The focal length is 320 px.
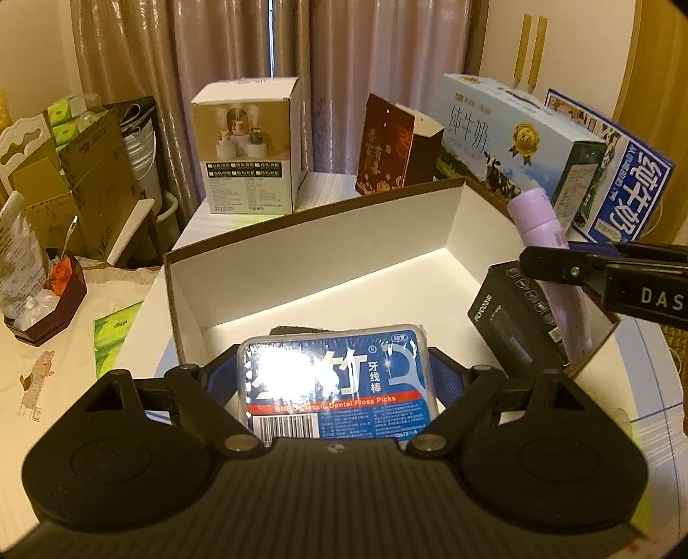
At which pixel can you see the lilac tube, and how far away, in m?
[544, 227], 0.158 m

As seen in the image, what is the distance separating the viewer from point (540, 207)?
0.161 metres

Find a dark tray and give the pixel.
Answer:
(47, 310)

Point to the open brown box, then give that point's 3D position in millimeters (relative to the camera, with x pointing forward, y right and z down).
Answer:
(311, 215), at (294, -23, -53)

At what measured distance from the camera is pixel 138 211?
1051 mm

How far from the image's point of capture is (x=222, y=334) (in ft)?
1.075

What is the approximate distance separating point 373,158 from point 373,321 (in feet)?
0.809

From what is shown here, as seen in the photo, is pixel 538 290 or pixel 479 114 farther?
pixel 479 114

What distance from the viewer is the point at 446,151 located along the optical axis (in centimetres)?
52.0

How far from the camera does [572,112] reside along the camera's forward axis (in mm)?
407

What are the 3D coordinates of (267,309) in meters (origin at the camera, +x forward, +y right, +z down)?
(0.352, -0.077, 0.041)

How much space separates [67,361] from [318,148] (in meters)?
1.267

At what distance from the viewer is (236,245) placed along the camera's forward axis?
275mm

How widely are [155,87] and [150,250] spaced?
725mm

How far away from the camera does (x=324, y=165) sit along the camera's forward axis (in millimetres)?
1430

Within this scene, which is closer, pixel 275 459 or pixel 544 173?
pixel 275 459

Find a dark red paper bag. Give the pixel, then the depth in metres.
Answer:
(391, 145), 0.408 metres

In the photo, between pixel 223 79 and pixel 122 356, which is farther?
pixel 223 79

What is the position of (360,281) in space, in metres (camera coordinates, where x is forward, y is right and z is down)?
(0.387, 0.030, 0.010)

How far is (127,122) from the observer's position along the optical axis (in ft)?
3.153

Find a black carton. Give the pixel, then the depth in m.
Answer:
[511,318], 0.284 m

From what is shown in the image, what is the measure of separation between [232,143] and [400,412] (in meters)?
0.389

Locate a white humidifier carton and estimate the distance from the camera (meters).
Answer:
(249,145), 0.391 meters
